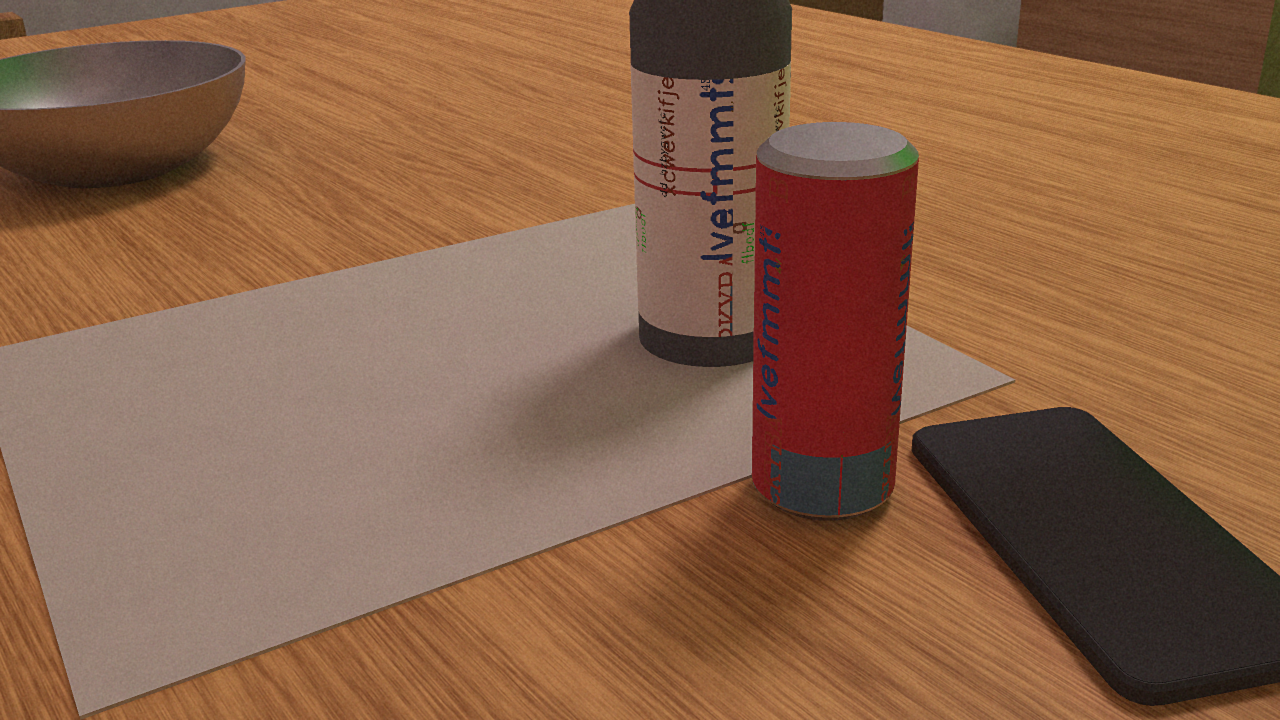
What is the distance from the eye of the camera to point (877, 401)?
1.404ft

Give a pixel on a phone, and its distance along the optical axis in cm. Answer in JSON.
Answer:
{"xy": [1113, 553], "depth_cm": 41.5}

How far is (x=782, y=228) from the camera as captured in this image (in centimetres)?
40.5

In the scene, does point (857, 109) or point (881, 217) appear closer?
point (881, 217)

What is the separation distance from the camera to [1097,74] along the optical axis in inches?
40.59

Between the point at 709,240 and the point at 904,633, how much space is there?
20.5 centimetres

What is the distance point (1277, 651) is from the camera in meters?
0.369

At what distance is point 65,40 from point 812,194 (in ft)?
3.697

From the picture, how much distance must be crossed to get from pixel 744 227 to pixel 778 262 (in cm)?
12.7

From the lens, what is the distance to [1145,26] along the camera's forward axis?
8.954 ft

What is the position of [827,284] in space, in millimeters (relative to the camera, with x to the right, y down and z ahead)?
(61, -25, 405)

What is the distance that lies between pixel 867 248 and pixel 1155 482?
0.150m

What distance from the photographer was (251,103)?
1.022m

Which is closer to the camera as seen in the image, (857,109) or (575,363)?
(575,363)

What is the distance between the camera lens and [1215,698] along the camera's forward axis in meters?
0.363

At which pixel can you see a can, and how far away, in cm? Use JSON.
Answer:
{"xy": [830, 315], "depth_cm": 40.9}

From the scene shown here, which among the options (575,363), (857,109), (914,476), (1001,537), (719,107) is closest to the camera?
(1001,537)

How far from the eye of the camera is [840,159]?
1.285ft

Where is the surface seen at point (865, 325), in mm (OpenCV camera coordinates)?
(75, -11, 412)
